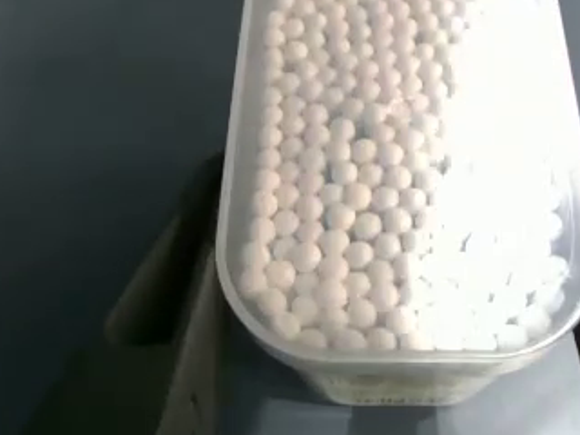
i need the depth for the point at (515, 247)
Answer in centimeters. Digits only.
10
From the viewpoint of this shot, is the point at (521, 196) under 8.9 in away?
yes
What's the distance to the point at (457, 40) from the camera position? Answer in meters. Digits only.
0.12
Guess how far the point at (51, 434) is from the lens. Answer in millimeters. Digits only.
83
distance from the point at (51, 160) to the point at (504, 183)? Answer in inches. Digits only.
7
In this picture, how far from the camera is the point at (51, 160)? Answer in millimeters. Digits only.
224
